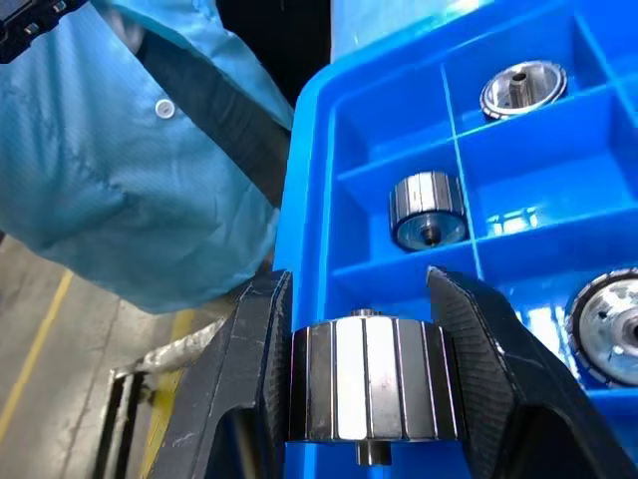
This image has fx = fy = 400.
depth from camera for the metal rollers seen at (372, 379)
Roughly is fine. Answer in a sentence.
Measured from the camera, the metal rollers seen at (372, 379) is 7 centimeters away.
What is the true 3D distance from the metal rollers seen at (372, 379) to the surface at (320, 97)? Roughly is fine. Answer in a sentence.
A string stretched from the metal rollers seen at (372, 379) to the surface at (320, 97) would measure 17 centimeters.
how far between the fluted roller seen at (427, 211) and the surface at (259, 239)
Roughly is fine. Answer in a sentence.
The fluted roller seen at (427, 211) and the surface at (259, 239) sit about 37 centimeters from each other.
